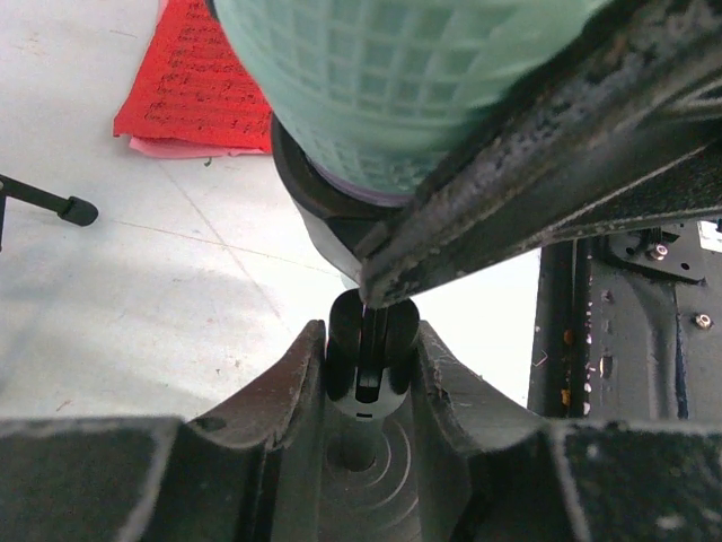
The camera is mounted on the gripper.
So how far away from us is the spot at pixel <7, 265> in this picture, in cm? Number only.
30.1
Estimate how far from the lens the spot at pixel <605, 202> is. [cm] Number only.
6.6
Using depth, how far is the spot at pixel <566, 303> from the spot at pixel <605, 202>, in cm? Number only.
28.3
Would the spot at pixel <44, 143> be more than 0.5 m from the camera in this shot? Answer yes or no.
No
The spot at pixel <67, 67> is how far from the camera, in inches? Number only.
16.0
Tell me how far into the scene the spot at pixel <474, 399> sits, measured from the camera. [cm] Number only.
8.4
